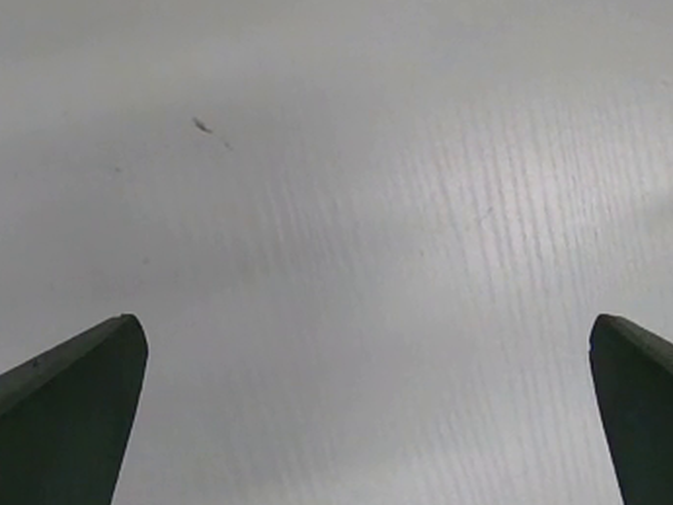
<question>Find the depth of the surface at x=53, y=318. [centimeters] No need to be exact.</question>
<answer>27 centimeters, roughly.</answer>
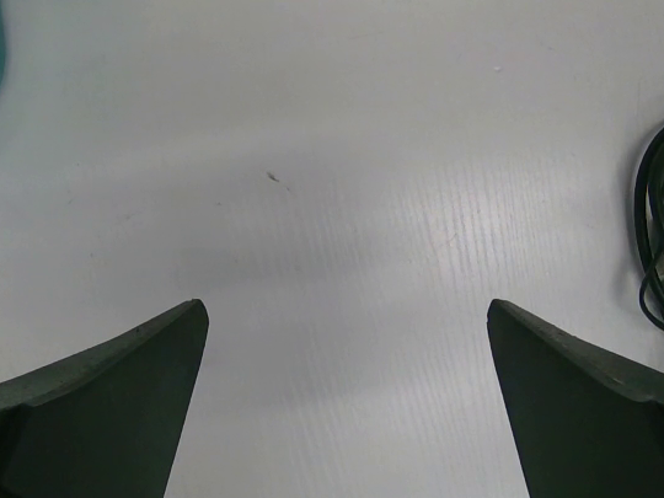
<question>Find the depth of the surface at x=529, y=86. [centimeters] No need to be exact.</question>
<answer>26 centimeters, roughly.</answer>
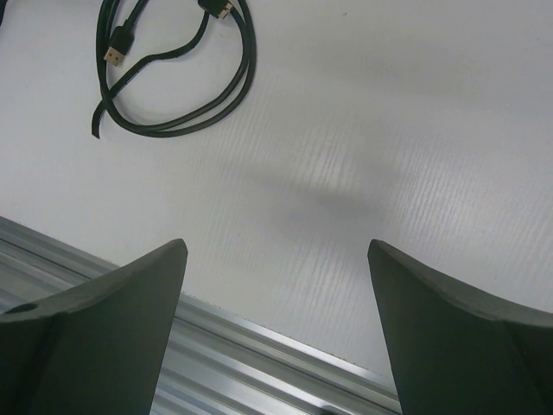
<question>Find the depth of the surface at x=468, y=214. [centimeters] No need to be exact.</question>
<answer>24 centimeters, roughly.</answer>
